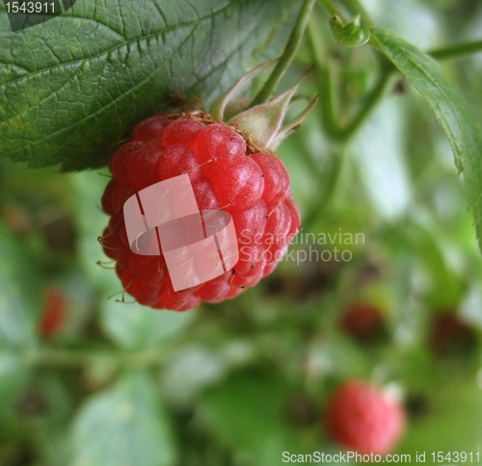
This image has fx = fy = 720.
Operator: distance the blurred raspberry at (x=364, y=418) and the ripe raspberry at (x=213, y=190)
Robot: Roughly 7.8 centimetres.
Operator: Quick one: depth of the ripe raspberry at (x=213, y=190)?
Robot: Close to 7.4 centimetres.
Operator: what is distance of the blurred raspberry at (x=364, y=418) to the camera
Robot: 13.6 centimetres.
